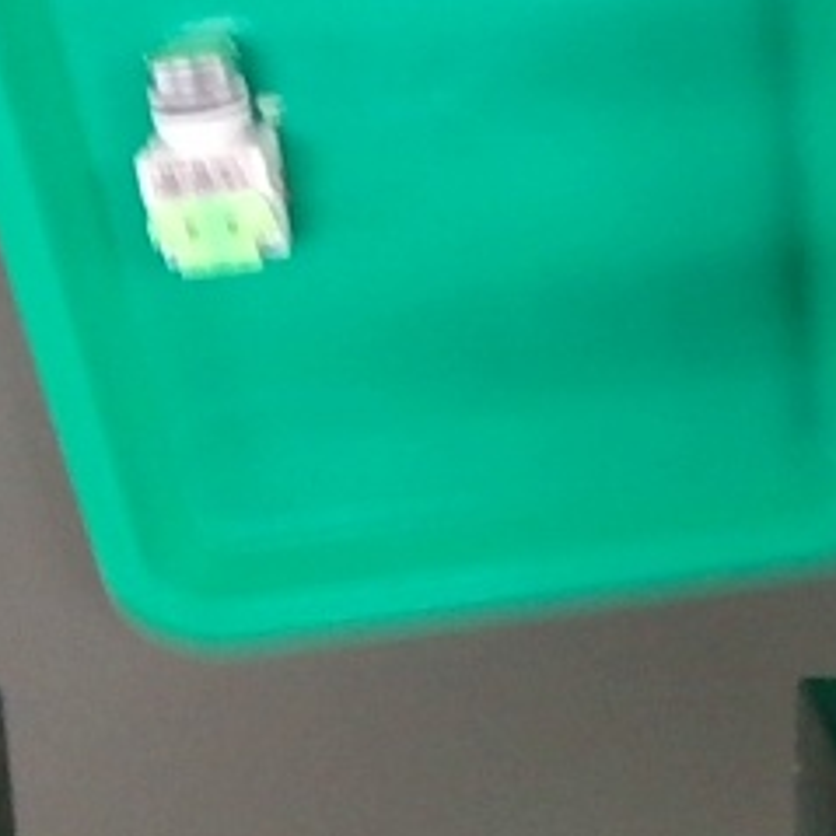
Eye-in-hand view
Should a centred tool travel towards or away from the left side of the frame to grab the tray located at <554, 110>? Away from.
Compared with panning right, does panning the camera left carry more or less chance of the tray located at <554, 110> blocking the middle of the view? Less.
